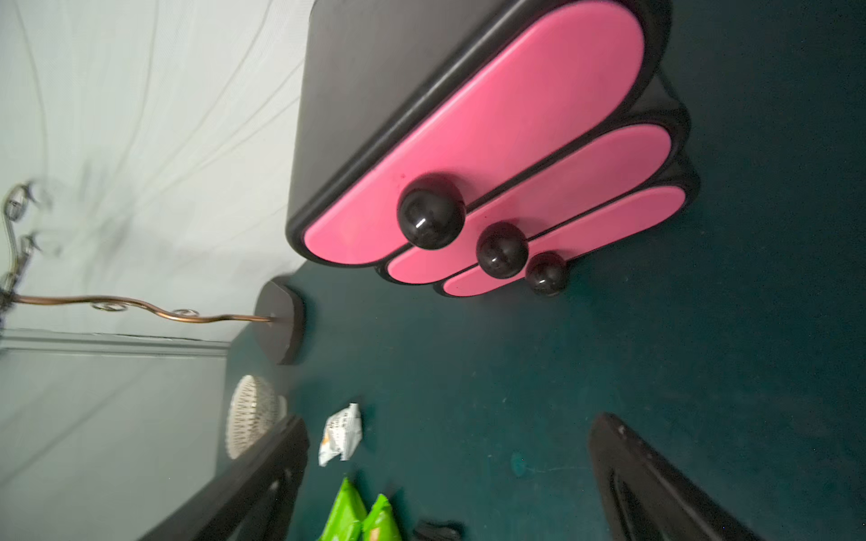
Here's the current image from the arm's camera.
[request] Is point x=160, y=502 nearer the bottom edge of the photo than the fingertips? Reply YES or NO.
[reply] YES
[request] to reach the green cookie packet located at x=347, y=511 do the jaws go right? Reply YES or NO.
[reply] NO
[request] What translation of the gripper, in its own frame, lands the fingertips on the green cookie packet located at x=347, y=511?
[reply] 0.102 m to the left, then 0.281 m down, then 0.118 m forward
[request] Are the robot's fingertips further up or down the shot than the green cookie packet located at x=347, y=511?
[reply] up
